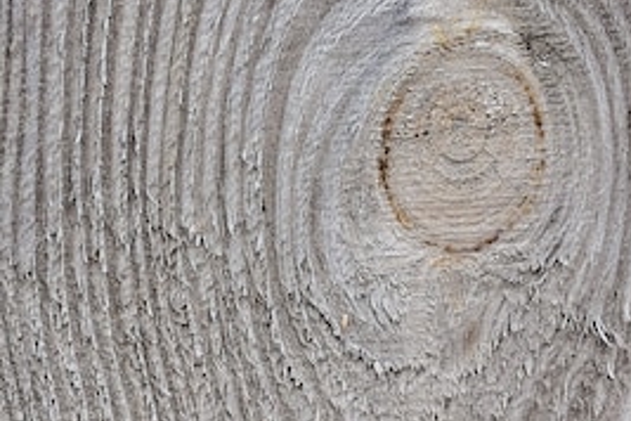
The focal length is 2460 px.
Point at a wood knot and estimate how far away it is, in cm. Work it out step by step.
Pixel: (462, 145)
Edge pixels: (450, 251), (478, 36)
Apparent span = sqrt((478 - 450)**2 + (251 - 36)**2) = 217 px
Actual span ~ 2.6 cm
Depth = focal length * actual span / apparent span = 2460 * 2.6 / 217 = 29.5 cm
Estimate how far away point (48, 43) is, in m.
0.290
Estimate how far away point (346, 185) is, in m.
0.293
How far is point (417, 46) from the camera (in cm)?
29.4
